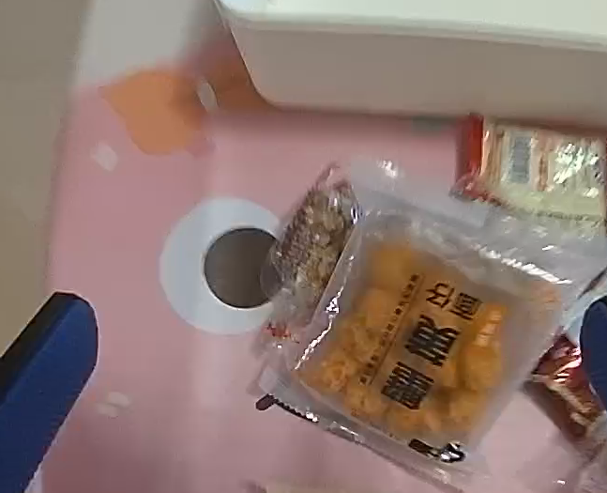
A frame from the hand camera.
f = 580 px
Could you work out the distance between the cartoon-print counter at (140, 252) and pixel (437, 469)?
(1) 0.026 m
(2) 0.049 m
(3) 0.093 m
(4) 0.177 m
(4) 0.177 m
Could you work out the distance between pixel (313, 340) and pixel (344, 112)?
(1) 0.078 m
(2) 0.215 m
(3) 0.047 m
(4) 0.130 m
(4) 0.130 m
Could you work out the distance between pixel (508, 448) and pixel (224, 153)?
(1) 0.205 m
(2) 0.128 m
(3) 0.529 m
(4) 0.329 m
(1) 0.205 m
